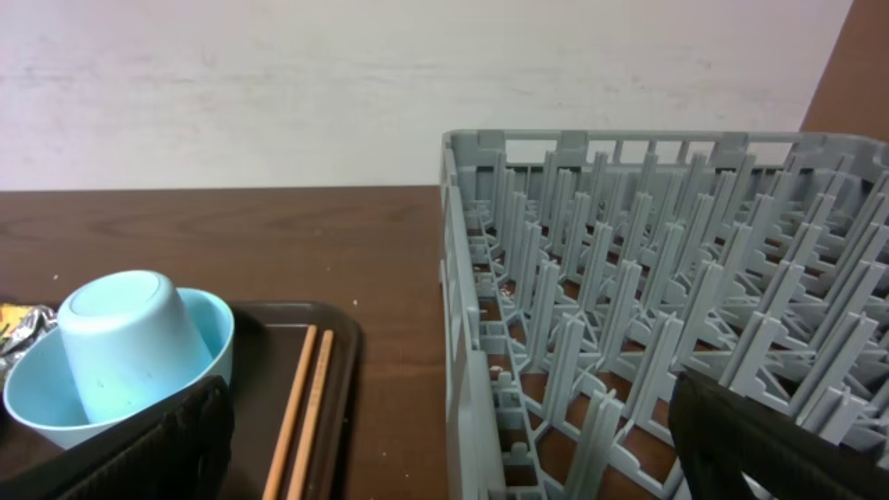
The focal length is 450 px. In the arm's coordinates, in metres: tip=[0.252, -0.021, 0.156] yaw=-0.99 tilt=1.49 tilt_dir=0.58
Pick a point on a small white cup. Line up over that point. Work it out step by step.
Small white cup: at (136, 353)
Going straight down, the gripper lands: below the image
Error right in the image: about -0.169 m
Error up in the image: about 0.122 m
Image right, in the arm's axes = (cos(yaw), sin(yaw)) = (cos(-0.99), sin(-0.99)) = (0.549, -0.836)
Image up, in the arm's axes = (-sin(yaw), cos(yaw)) = (0.836, 0.549)
Move = error right * image right + error up * image up = -0.169 * (0.549, -0.836) + 0.122 * (0.836, 0.549) = (0.009, 0.208) m
Target = tip + move = (0.252, -0.021) + (0.009, 0.208) = (0.261, 0.187) m
Length of the move = sqrt(0.009^2 + 0.208^2) = 0.208 m
Already lined up (within 0.02 m)? 0.208 >= 0.02, so no
